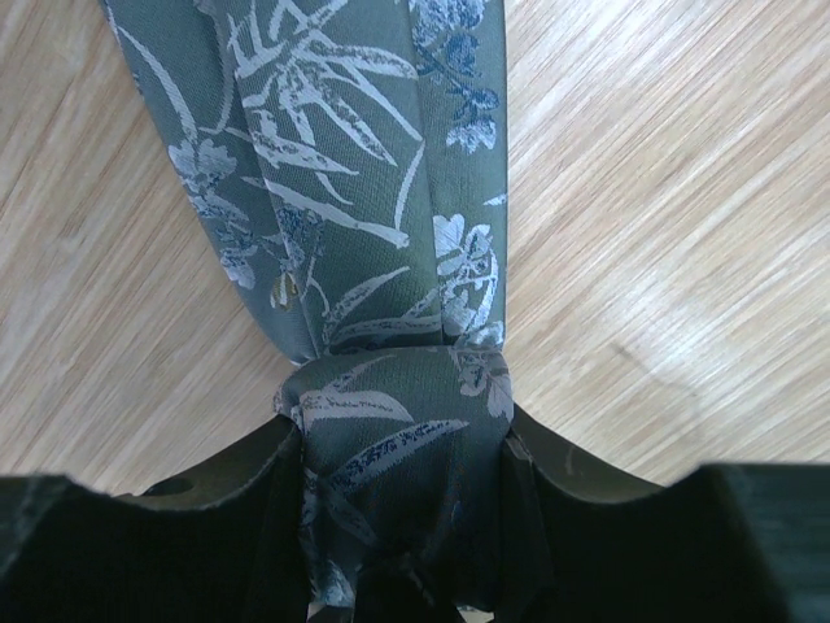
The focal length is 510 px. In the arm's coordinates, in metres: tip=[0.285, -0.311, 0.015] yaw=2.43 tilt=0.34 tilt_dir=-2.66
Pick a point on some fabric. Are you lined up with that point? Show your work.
Fabric: at (332, 130)
Going straight down, the gripper lands at: (404, 376)
Error right in the picture ≈ -0.015 m
Error up in the picture ≈ 0.072 m
Picture right, in the arm's axes = (cos(yaw), sin(yaw)) = (cos(2.43), sin(2.43)) = (-0.757, 0.653)
Picture up, in the arm's axes = (-sin(yaw), cos(yaw)) = (-0.653, -0.757)
Move = error right × picture right + error up × picture up = -0.015 × (-0.757, 0.653) + 0.072 × (-0.653, -0.757) = (-0.036, -0.064) m
Target = tip + move = (0.285, -0.311) + (-0.036, -0.064) = (0.249, -0.375) m
Distance to move = √((-0.036)² + (-0.064)²) = 0.073 m
Lined up (within 0.02 m)? 0.073 ≥ 0.02, so no
